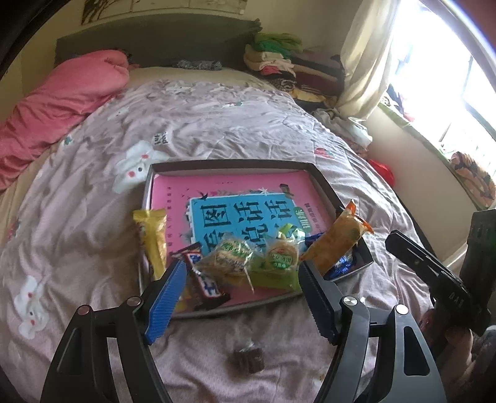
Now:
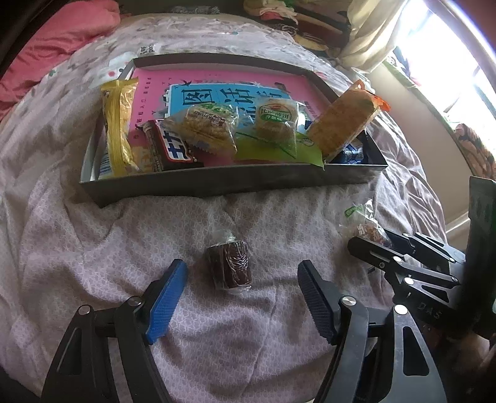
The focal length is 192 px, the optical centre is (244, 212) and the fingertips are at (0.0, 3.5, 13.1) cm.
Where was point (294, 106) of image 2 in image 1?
[295, 247]
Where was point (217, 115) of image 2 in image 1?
[237, 261]
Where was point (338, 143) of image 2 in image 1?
[329, 265]
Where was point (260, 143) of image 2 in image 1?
[270, 279]
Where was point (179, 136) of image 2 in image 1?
[210, 274]
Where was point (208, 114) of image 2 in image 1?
[231, 261]
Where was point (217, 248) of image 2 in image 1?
[243, 352]
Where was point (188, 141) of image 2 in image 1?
[217, 277]
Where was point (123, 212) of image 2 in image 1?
[175, 329]
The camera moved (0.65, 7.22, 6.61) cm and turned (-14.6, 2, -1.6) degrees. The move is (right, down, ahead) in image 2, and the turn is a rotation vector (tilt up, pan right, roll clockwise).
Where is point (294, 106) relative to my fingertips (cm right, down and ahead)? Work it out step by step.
In image 1: (295, 247)
Lens distortion: too large to triangulate
Estimated depth ≈ 13.2 cm
Right of the camera ≈ 4.0 cm
Down from the camera ≈ -8.5 cm
From the fingertips = (right, down, depth) − fingertips = (4.0, -8.5, 13.2) − (0.0, 3.5, 13.1) = (4.0, -12.0, 0.1) cm
Between the fingers? no
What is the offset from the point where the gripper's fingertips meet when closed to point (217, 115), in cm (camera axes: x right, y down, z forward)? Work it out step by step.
In image 1: (237, 261)
Lens distortion: too large to triangulate
Estimated depth ≈ 13.6 cm
Right of the camera ≈ -2.1 cm
Down from the camera ≈ -7.6 cm
From the fingertips = (right, down, depth) − fingertips = (-2.1, -7.6, 13.6) − (0.0, 3.5, 13.1) = (-2.1, -11.1, 0.5) cm
Between the fingers? no
